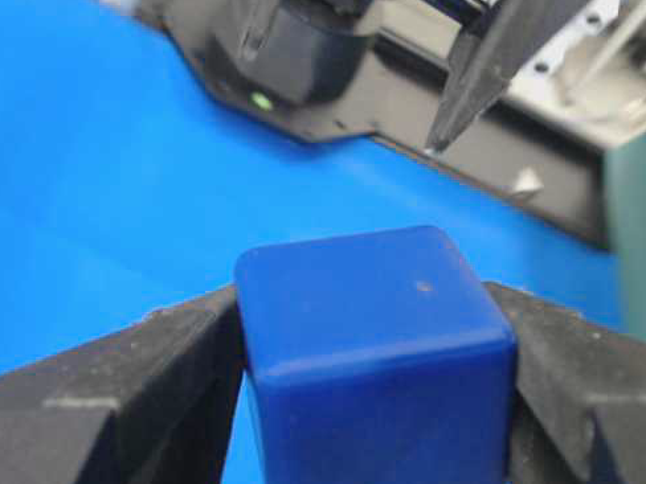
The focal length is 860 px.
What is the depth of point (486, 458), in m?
0.125
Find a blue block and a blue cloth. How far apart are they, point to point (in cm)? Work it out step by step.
Blue block: pixel (381, 348), depth: about 11.3 cm
Blue cloth: pixel (111, 192), depth: about 57.0 cm
Gap in the image plane: about 18.1 cm
Depth gap = 57.0 - 11.3 = 45.7 cm
Straight-line distance = sqrt(gap in the image plane^2 + depth gap^2) = sqrt(18.1^2 + 45.7^2) = 49.2 cm
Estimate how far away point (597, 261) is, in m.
0.759
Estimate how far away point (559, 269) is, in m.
0.728
